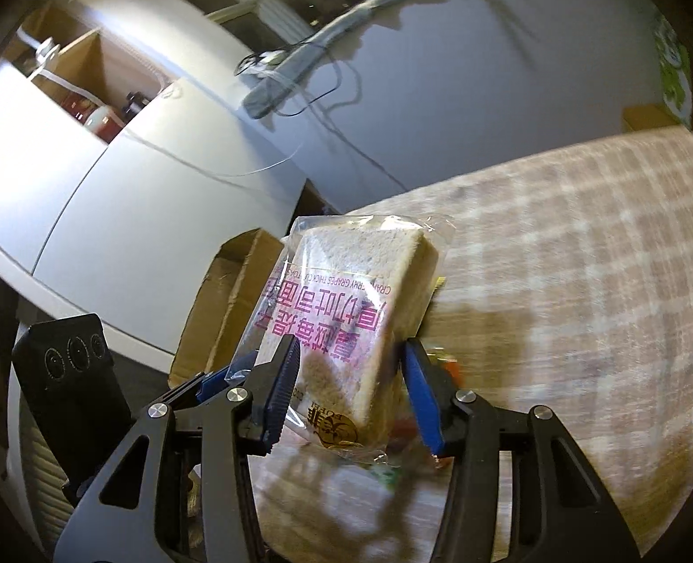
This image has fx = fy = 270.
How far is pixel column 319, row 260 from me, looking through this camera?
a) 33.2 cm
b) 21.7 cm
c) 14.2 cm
c
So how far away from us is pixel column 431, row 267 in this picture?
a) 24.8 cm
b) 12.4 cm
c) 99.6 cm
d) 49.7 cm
b
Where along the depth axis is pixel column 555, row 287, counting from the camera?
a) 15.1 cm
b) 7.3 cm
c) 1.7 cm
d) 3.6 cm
a
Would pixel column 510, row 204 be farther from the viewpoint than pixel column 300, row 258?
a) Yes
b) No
a
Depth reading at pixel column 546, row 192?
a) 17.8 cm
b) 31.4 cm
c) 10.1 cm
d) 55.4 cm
a
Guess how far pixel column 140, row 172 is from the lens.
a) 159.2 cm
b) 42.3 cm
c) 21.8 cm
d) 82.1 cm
b
